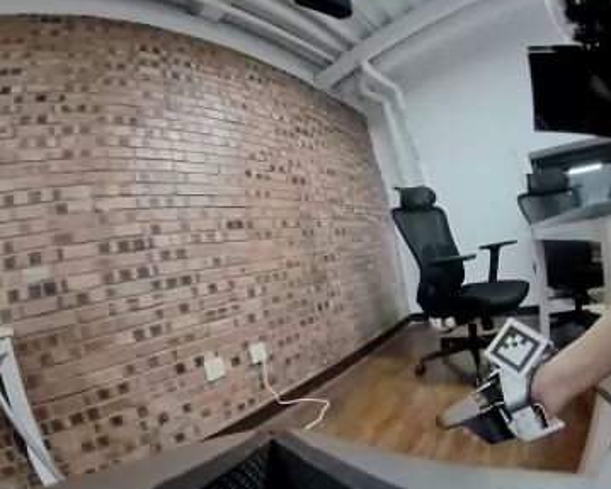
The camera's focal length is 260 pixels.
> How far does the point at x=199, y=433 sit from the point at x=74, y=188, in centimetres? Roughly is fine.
They're about 115 cm apart.
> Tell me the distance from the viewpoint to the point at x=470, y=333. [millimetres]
1343 mm from the camera.
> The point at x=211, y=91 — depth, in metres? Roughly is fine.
Its depth is about 1.36 m.
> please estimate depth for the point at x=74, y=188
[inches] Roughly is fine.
About 30 in.
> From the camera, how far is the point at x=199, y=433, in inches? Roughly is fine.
Roughly 33 in.
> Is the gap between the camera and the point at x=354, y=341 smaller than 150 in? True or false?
True
